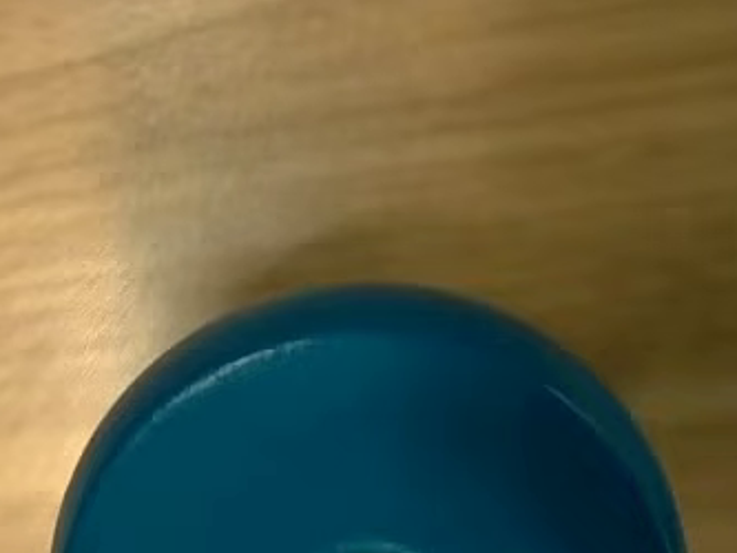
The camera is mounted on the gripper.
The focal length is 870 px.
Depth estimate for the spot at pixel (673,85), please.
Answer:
~105 mm
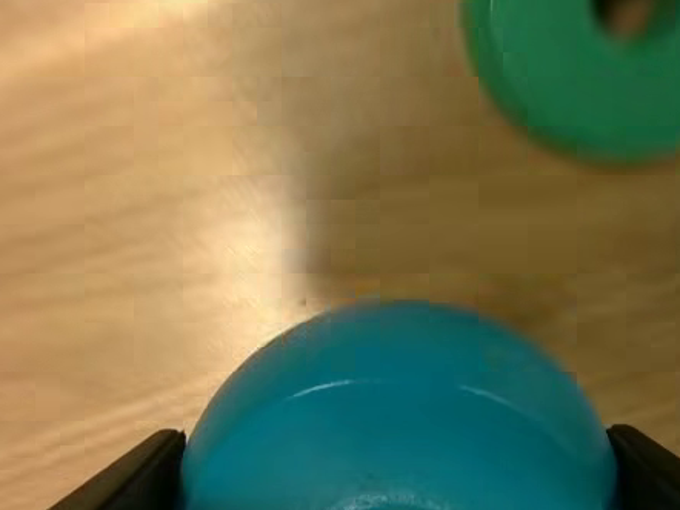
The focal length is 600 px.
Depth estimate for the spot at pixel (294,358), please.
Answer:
~78 mm
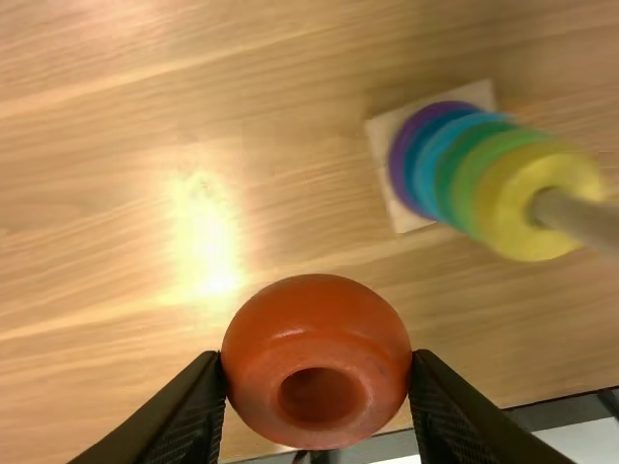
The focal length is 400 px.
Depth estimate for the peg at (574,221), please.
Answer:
~138 mm
